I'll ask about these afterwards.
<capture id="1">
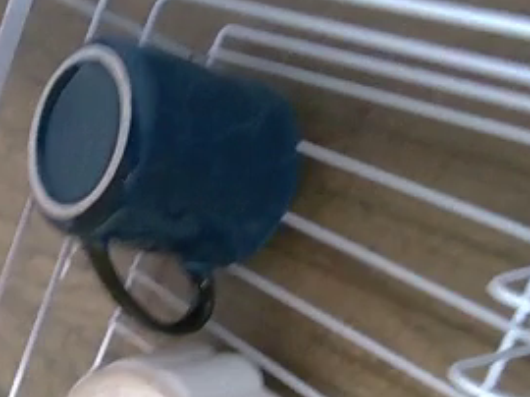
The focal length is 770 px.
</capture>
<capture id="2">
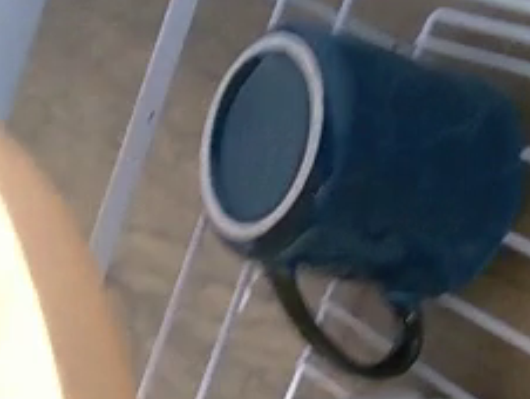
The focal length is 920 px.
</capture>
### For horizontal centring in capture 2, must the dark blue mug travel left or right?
left

